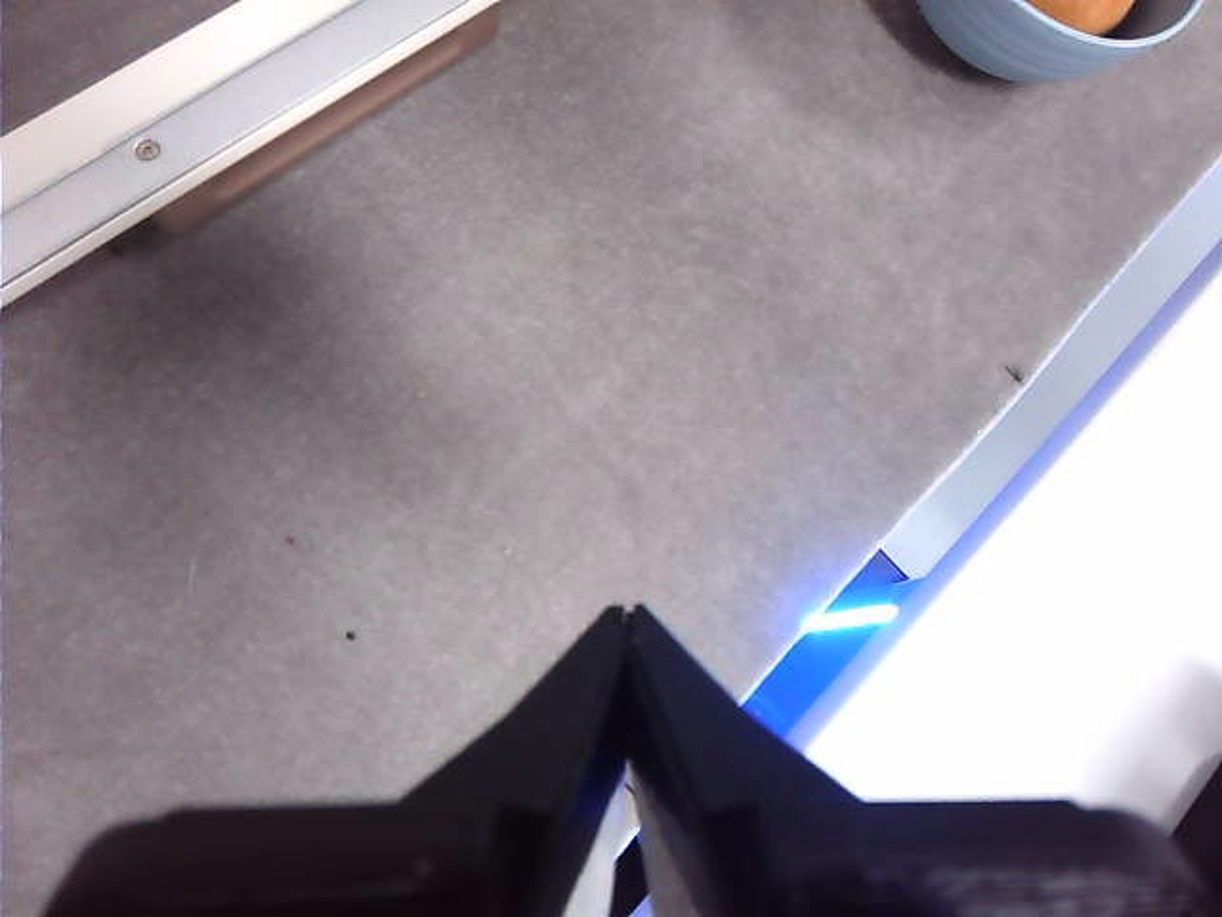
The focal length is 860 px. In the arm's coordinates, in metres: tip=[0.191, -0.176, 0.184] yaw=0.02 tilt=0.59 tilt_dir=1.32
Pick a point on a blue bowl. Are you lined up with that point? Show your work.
Blue bowl: pixel (1016, 42)
Spot straight below the gripper: (538, 654)
Error right in the image ≈ 0.168 m
Error up in the image ≈ 0.219 m
Image right, in the arm's axes = (cos(yaw), sin(yaw)) = (cos(0.02), sin(0.02)) = (1.000, 0.020)
Image up, in the arm's axes = (-sin(yaw), cos(yaw)) = (-0.020, 1.000)
Move = error right × image right + error up × image up = 0.168 × (1.000, 0.020) + 0.219 × (-0.020, 1.000) = (0.164, 0.222) m
Target = tip + move = (0.191, -0.176) + (0.164, 0.222) = (0.355, 0.046) m
Length of the move = √(0.164² + 0.222²) = 0.276 m
Lined up (within 0.02 m)? 0.276 ≥ 0.02, so no
